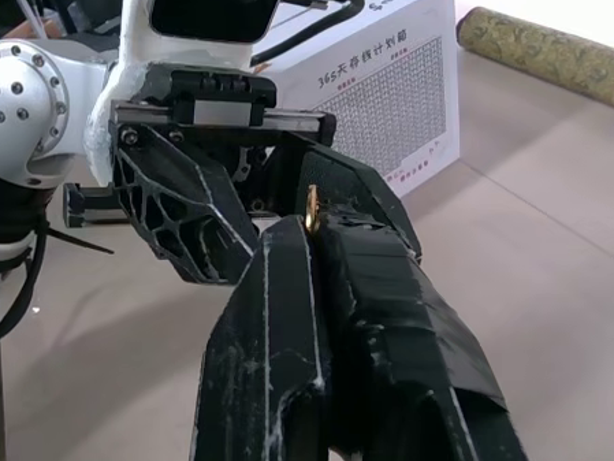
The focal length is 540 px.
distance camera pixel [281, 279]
7.0 cm

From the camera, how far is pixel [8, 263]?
27.7 cm

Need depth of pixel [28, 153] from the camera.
23.0 cm

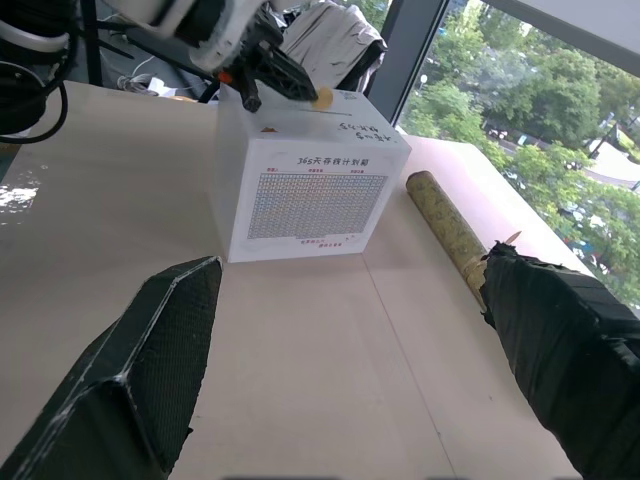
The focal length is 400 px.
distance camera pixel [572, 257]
61.2 cm

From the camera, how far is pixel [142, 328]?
6.5 cm

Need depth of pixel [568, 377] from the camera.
7.0 cm

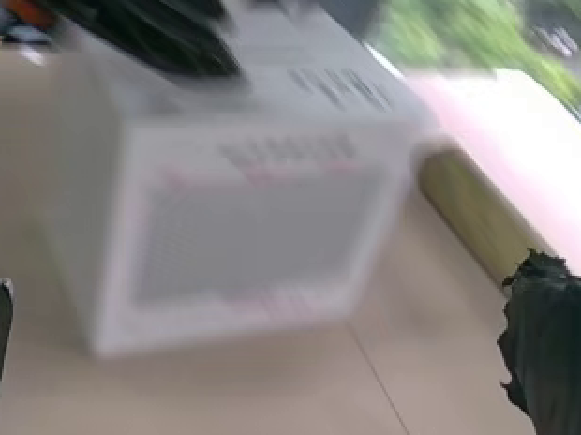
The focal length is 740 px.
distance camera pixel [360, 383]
44.6 cm

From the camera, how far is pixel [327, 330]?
47.1 cm

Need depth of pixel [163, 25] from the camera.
29.0 cm

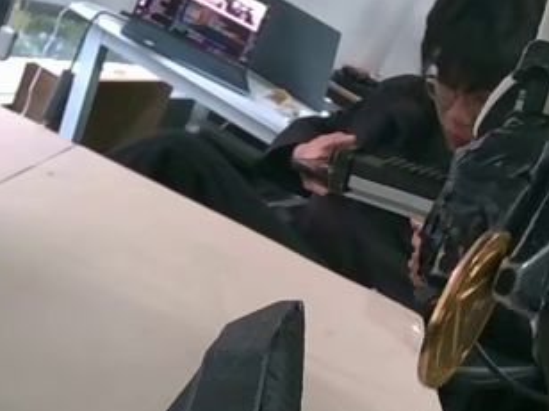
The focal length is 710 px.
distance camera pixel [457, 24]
92.0 cm

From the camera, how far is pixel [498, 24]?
90.4 cm

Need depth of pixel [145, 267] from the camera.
53.3 cm

